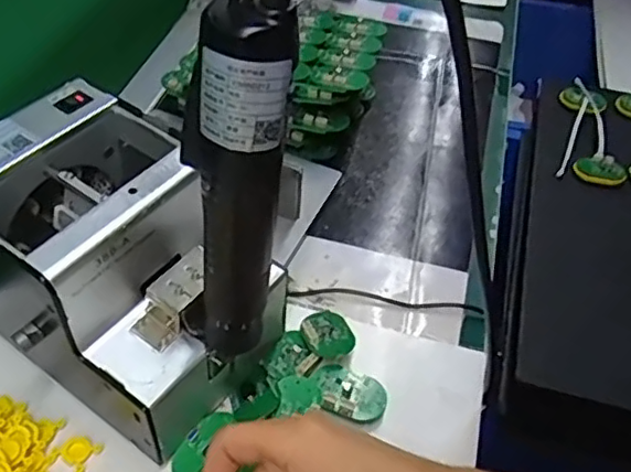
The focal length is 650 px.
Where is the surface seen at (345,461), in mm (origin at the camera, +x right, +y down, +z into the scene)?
(15, 110, 318)

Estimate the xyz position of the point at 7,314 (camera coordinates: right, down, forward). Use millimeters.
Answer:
(-214, 55, 455)

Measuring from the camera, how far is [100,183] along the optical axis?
44.7 cm

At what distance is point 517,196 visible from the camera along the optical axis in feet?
2.639

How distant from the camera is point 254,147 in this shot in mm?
273

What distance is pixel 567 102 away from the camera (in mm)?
823

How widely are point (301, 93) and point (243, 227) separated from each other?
11.59 inches

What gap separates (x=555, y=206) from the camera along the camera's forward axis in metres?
0.688

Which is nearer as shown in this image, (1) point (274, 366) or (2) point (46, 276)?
(2) point (46, 276)

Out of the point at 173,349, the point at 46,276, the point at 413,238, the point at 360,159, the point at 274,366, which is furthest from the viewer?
the point at 360,159

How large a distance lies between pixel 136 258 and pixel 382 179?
0.878 ft

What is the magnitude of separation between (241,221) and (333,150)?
318mm

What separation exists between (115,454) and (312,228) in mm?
237

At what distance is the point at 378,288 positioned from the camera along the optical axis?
0.514m

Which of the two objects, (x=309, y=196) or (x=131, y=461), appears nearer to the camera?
(x=131, y=461)

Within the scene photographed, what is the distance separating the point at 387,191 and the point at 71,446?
1.076 ft

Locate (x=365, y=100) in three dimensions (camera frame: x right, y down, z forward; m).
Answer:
(0.051, -0.137, 0.666)

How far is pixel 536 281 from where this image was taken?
25.18 inches

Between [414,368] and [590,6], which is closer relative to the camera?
[414,368]

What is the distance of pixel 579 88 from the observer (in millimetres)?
801

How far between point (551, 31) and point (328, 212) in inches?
31.07

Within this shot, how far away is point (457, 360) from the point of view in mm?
471

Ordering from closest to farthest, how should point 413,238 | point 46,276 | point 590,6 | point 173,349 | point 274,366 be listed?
point 46,276 → point 173,349 → point 274,366 → point 413,238 → point 590,6
